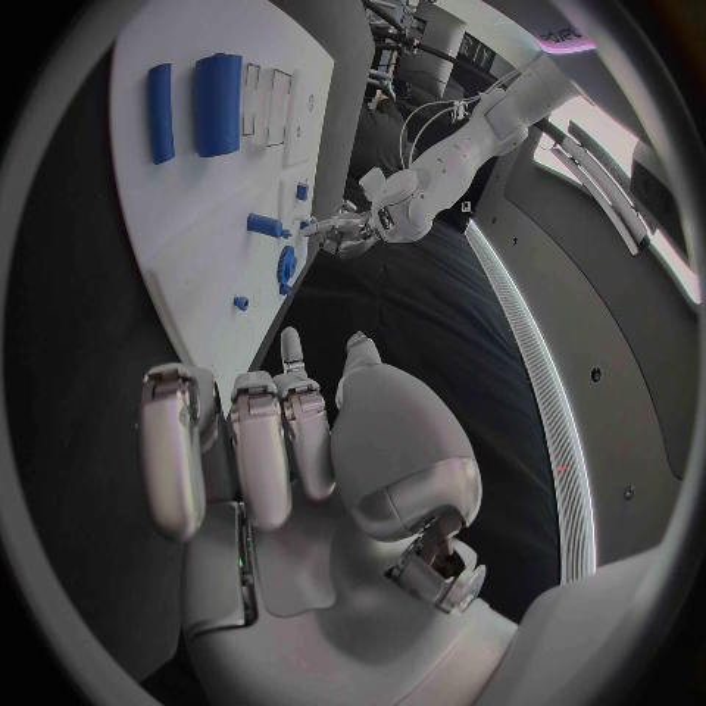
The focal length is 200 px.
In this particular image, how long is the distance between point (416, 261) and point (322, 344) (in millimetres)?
1064

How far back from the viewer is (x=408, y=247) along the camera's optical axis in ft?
4.951

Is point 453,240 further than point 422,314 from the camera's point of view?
Yes

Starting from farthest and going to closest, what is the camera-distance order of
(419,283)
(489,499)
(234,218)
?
(419,283), (489,499), (234,218)

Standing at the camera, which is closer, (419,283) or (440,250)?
(419,283)

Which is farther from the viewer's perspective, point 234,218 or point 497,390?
point 497,390

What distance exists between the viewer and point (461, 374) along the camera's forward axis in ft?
3.316

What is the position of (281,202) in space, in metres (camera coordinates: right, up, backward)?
(-0.095, 0.176, -0.251)

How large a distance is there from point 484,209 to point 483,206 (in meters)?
0.074

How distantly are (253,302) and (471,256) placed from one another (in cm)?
257.2

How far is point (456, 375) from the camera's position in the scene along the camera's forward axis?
3.259 feet

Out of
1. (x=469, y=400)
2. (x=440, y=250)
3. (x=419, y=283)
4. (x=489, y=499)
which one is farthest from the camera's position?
(x=440, y=250)

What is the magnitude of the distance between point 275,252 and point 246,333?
111mm

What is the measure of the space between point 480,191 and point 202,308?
3.398 meters

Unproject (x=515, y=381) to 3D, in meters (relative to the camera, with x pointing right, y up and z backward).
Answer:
(1.230, -0.170, -1.139)

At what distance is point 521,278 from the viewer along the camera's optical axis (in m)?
1.404

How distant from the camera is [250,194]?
17.4 centimetres

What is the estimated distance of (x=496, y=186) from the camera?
1823mm

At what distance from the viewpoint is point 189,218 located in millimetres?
109

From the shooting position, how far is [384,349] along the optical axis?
36.83 inches

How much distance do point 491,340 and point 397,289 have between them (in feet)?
2.703

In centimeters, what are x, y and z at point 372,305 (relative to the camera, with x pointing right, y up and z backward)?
(14.1, 20.5, -105.7)

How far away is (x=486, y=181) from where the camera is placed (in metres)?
2.026
